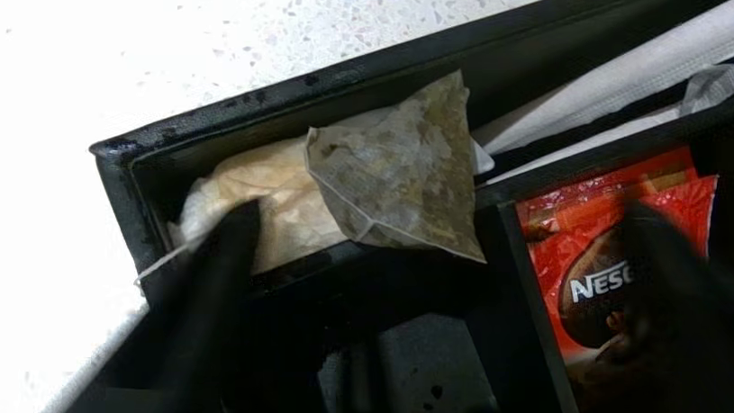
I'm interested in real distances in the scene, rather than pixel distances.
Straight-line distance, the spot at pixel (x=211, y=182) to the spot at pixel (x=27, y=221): 112 millimetres.
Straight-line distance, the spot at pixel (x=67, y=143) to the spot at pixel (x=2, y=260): 45 millimetres.
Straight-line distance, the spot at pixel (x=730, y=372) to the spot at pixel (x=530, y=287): 56 millimetres.
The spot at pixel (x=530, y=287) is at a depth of 132 millimetres.
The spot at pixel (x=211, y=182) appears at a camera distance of 129 millimetres.
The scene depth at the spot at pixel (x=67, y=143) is 211 millimetres.
